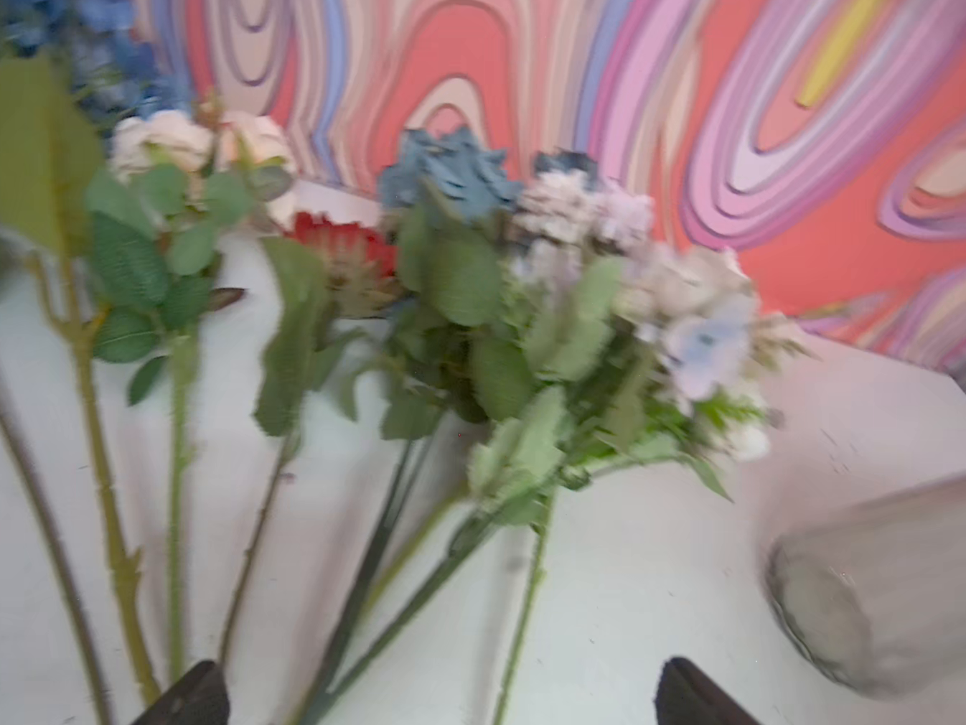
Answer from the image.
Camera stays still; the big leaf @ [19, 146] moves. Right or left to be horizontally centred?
right
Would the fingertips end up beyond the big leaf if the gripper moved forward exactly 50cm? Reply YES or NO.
YES
